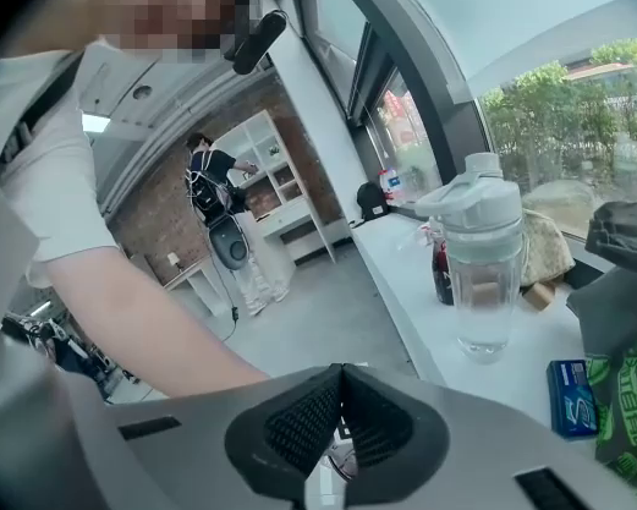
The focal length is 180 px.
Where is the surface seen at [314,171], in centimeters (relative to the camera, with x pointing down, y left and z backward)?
(-109.6, 6.3, -236.3)

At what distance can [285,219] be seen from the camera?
1919mm

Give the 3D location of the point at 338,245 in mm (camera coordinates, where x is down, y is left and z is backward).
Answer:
(-141, -275, -2616)

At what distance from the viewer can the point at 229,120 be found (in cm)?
220.1

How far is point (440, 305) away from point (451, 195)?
0.258 meters

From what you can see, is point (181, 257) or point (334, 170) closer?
point (334, 170)

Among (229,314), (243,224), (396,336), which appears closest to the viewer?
(396,336)

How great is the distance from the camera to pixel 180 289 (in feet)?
8.154

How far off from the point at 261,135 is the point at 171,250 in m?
2.361

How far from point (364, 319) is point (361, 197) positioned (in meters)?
0.807

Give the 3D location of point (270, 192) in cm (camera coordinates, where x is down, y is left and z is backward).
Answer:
(-83.8, 64.6, -244.2)

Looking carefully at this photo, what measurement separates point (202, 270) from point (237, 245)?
1.012 m

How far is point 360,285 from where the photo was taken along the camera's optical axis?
1.369 m

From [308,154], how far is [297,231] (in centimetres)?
104.1

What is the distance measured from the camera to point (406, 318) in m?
0.342

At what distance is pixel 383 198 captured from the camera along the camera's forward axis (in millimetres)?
1195

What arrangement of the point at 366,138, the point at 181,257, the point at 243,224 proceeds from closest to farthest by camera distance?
the point at 366,138 → the point at 243,224 → the point at 181,257

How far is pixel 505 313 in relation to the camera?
0.439 ft

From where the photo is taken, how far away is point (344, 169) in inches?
49.70

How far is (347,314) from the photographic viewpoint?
1110 millimetres

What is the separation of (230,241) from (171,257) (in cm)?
196.5

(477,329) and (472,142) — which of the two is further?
(472,142)

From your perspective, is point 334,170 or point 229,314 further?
point 229,314
